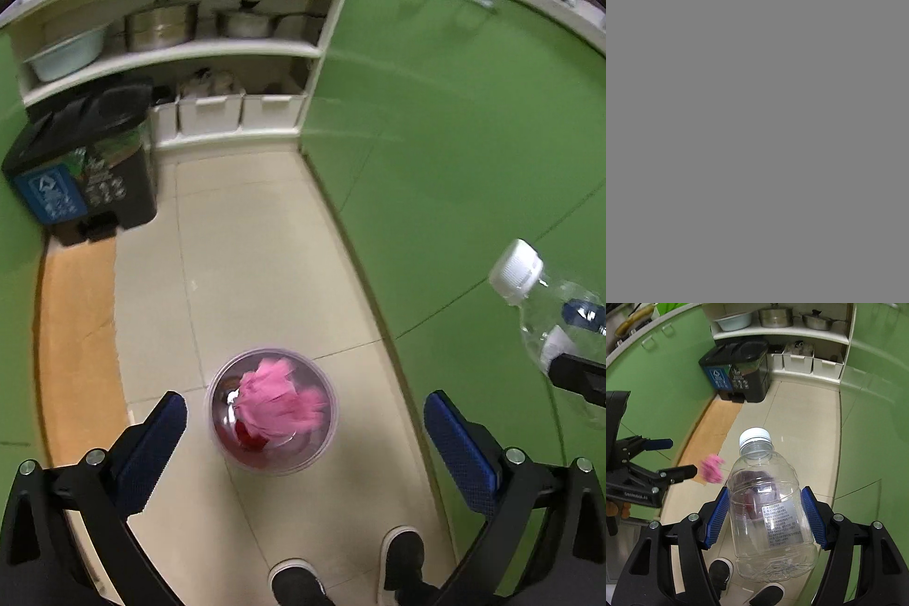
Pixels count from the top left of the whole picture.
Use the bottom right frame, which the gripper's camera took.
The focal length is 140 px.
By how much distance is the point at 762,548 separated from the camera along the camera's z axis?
0.259 ft

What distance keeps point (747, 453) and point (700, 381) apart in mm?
942

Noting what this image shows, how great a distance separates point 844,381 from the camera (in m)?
0.701

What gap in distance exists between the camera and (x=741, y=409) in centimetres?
94.9

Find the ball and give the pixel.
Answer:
(712, 468)

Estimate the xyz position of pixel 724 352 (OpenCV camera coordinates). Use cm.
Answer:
(-21.1, -61.6, 69.5)

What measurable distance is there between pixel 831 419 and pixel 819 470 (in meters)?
0.349

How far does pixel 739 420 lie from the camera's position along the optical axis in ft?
2.996

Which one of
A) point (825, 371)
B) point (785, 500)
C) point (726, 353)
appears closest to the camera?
point (785, 500)

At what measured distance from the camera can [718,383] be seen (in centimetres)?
86.7

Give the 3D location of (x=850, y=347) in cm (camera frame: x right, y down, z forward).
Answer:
(52.4, -62.0, 51.1)

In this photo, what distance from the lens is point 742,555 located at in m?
0.082

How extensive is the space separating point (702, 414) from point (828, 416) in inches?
34.58

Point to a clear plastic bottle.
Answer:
(769, 513)

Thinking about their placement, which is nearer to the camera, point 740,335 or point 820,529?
point 820,529

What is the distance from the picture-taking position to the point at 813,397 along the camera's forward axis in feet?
2.919

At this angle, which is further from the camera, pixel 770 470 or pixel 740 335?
pixel 740 335

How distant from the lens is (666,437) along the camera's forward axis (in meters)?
0.711

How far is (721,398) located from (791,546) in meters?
1.115
